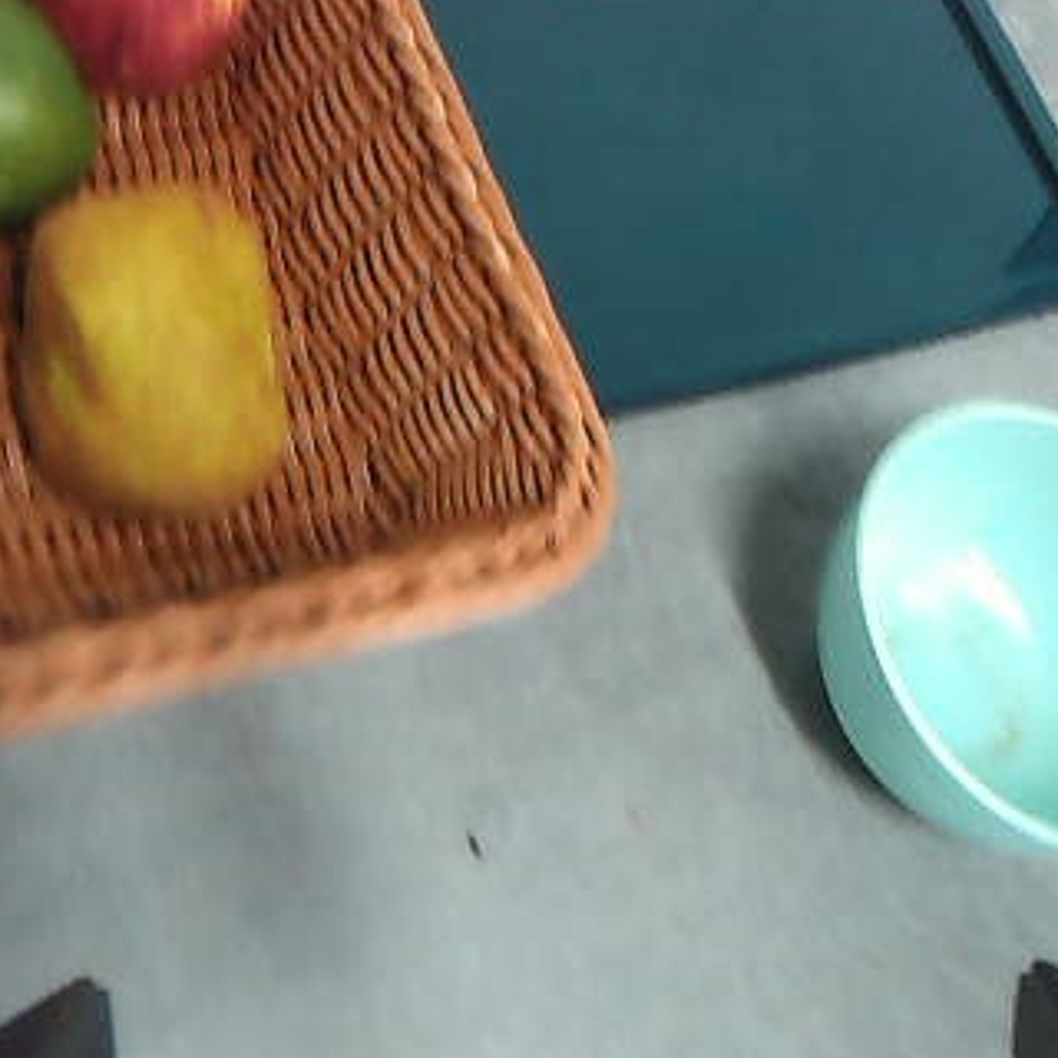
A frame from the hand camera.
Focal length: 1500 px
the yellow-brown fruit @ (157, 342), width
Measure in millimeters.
54
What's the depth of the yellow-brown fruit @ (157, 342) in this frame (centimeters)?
31
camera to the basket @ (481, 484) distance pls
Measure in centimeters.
35
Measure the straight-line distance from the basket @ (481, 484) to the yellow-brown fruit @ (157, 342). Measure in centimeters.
8
